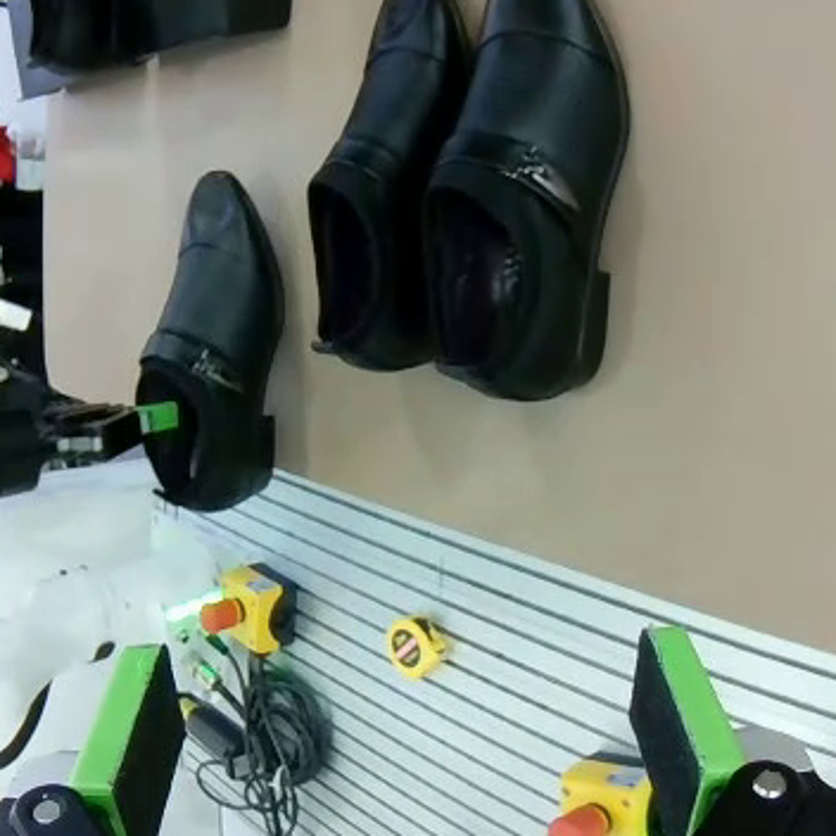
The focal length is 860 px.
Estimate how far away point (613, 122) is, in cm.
45.5
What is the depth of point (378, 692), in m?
0.889
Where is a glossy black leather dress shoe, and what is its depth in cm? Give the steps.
Pixel: (210, 355)
Endpoints: (200, 510), (224, 173)
Apparent span = √((224 − 200)² + (510 − 173)²) = 338 px
Actual span ≈ 27.9 cm
Distance = focal length × actual span / apparent span = 860 × 27.9 / 338 = 71.0 cm
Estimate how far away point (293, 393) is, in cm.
71.3
